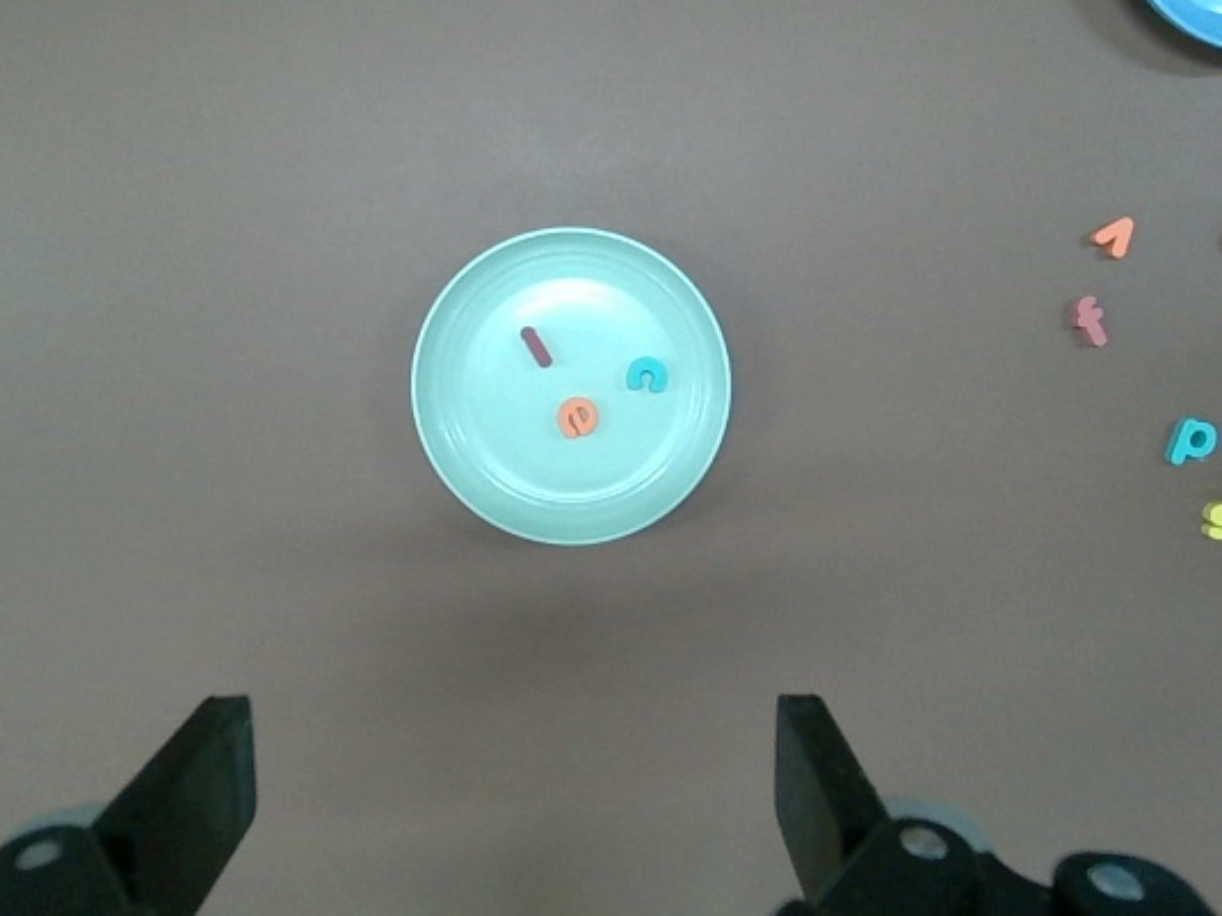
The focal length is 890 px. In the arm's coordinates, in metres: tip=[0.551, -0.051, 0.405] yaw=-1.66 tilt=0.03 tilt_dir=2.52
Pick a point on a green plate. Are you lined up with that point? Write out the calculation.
Green plate: pixel (563, 318)
Where the gripper would land: (566, 407)
Offset right in the image ≈ -0.001 m
Offset up in the image ≈ 0.057 m
Image right, in the arm's axes = (cos(yaw), sin(yaw)) = (cos(-1.66), sin(-1.66)) = (-0.089, -0.996)
Image up, in the arm's axes = (-sin(yaw), cos(yaw)) = (0.996, -0.089)
Move = offset right · image right + offset up · image up = -0.001 · (-0.089, -0.996) + 0.057 · (0.996, -0.089) = (0.057, -0.004) m
New position = tip + move = (0.551, -0.051) + (0.057, -0.004) = (0.608, -0.055) m
Length of the move = √(0.057² + (-0.004)²) = 0.057 m
Lined up (within 0.02 m)? 0.057 ≥ 0.02, so no
